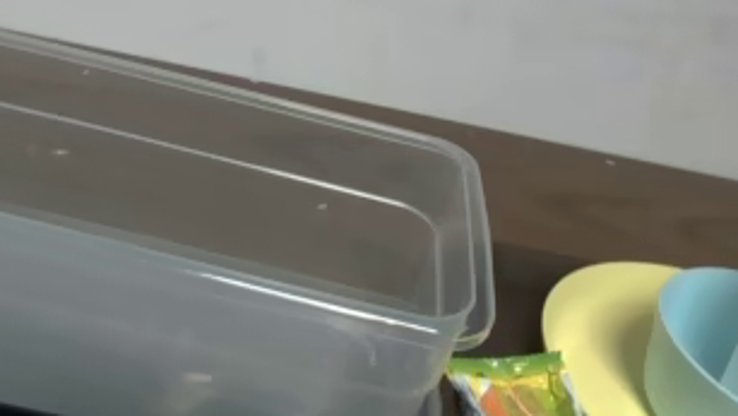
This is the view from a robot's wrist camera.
In terms of depth, which comes first from the camera: point [352, 58] or point [513, 260]? Tell me briefly. I'd say point [513, 260].
In terms of depth, which comes first from the camera: point [655, 241] or point [126, 227]? Tell me briefly. I'd say point [126, 227].
In terms of depth, which comes first from the camera: point [15, 340] or point [147, 10]? Tell me briefly. I'd say point [15, 340].
depth from camera for point [174, 347]
In cm, please. Round it. Tell me briefly. The depth is 25 centimetres.
What distance is there between point [174, 347] and point [126, 227], in cm? Round it. Tell me briefly. Roughly 13 centimetres in a straight line.
What's the as-the-crow-flies distance from point [147, 10] to point [513, 260], in cm? Round it. Tell me briefly. ~33 centimetres
